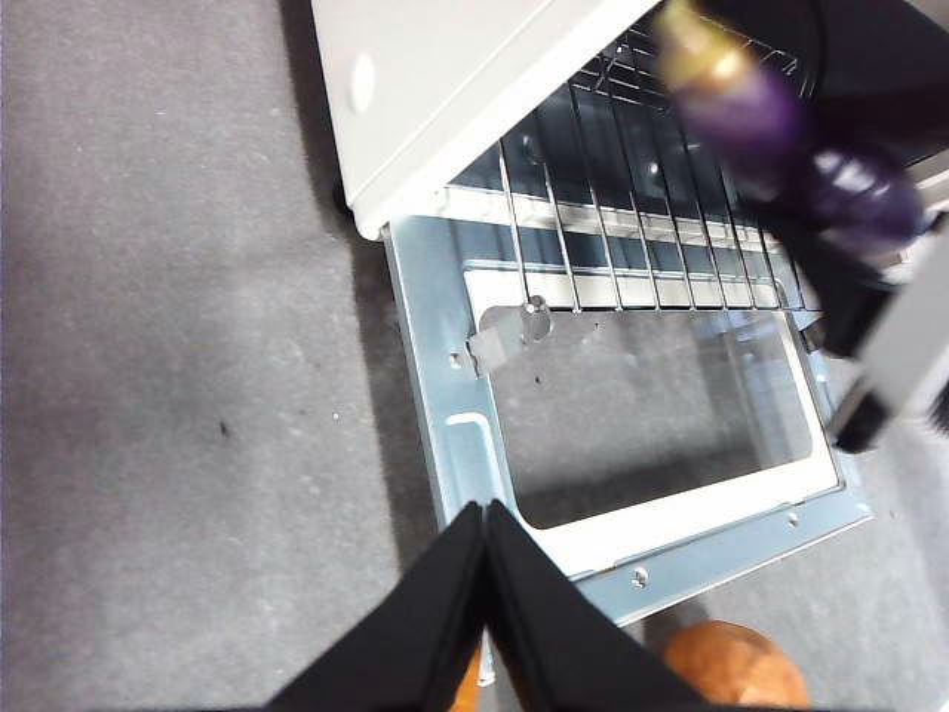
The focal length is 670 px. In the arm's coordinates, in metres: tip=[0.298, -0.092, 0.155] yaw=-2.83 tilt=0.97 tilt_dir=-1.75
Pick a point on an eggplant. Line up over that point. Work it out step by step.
Eggplant: pixel (771, 125)
Going straight down, the gripper lands at: (262, 598)
Gap right in the image ≈ 0.131 m
Gap up in the image ≈ 0.167 m
Image right, in the arm's axes = (cos(yaw), sin(yaw)) = (cos(-2.83), sin(-2.83)) = (-0.952, -0.307)
Image up, in the arm's axes = (-sin(yaw), cos(yaw)) = (0.307, -0.952)
Move = gap right · image right + gap up · image up = 0.131 · (-0.952, -0.307) + 0.167 · (0.307, -0.952) = (-0.073, -0.199) m
New position = tip + move = (0.298, -0.092) + (-0.073, -0.199) = (0.225, -0.291) m
Length of the move = √((-0.073)² + (-0.199)²) = 0.212 m
Lined up already (within 0.02 m)? 0.212 ≥ 0.02, so no
